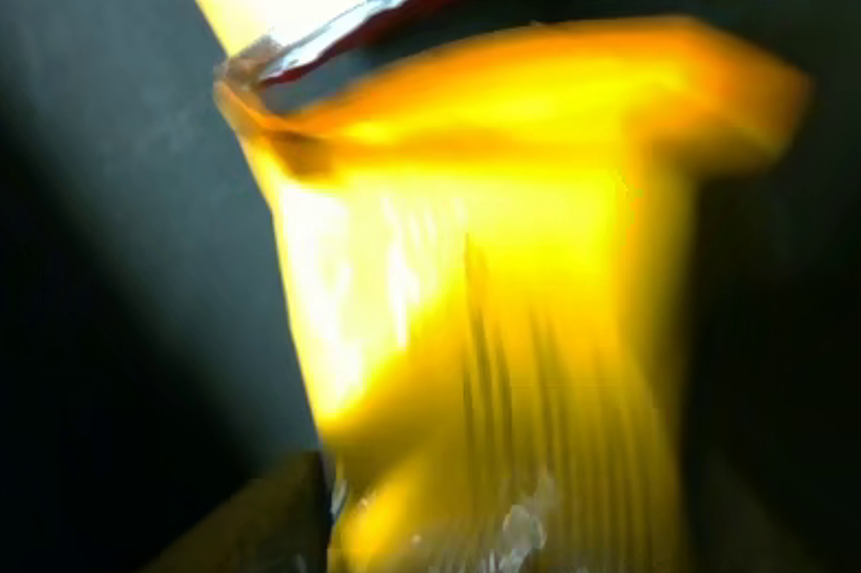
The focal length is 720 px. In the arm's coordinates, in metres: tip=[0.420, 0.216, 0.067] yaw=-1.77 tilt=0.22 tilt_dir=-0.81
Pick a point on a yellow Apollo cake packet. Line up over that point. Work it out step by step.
Yellow Apollo cake packet: at (479, 185)
Going straight down, the gripper lands at: (503, 499)
Gap right in the picture ≈ -0.003 m
Gap up in the picture ≈ 0.043 m
Picture right, in the arm's axes = (cos(yaw), sin(yaw)) = (cos(-1.77), sin(-1.77)) = (-0.198, -0.980)
Picture up, in the arm's axes = (-sin(yaw), cos(yaw)) = (0.980, -0.198)
Move = gap right × picture right + gap up × picture up = -0.003 × (-0.198, -0.980) + 0.043 × (0.980, -0.198) = (0.043, -0.006) m
New position = tip + move = (0.420, 0.216) + (0.043, -0.006) = (0.463, 0.210) m
Distance to move = √(0.043² + (-0.006)²) = 0.043 m
Already lined up (within 0.02 m)? 0.043 ≥ 0.02, so no
